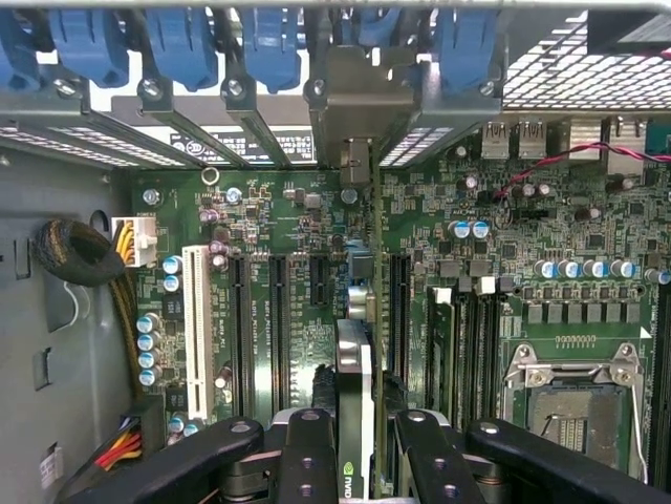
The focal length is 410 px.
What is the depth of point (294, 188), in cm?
20.9
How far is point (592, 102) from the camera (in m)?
0.162
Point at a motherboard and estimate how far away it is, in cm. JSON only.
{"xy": [518, 299], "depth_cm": 21.5}
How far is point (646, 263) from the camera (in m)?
0.215
